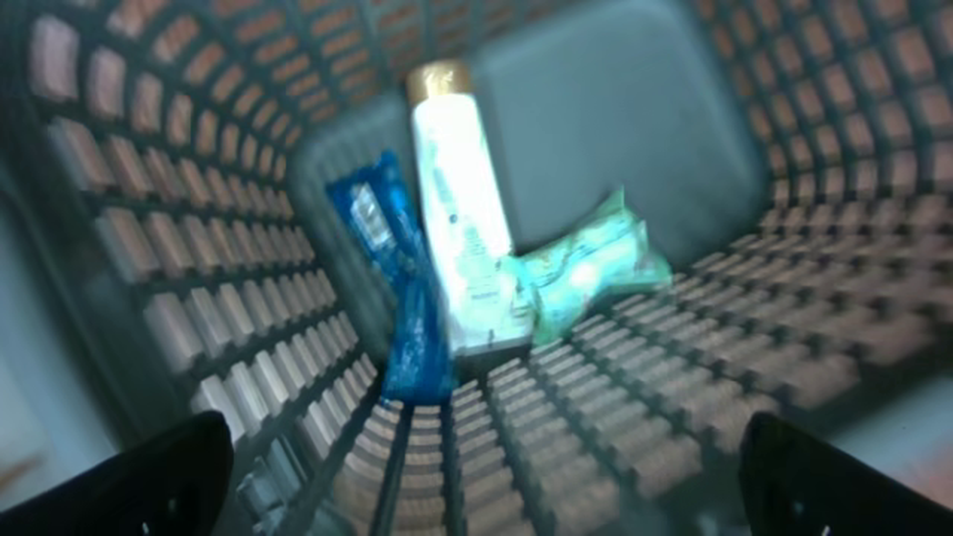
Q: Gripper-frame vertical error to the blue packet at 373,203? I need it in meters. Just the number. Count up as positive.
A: -0.039
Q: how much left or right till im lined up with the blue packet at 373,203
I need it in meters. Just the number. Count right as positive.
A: -0.076
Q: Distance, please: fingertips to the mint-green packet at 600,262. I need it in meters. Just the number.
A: 0.268
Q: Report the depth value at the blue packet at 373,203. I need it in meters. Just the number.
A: 0.350
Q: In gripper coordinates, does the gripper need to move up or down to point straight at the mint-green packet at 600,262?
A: down
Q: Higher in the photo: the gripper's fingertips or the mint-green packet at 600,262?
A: the mint-green packet at 600,262
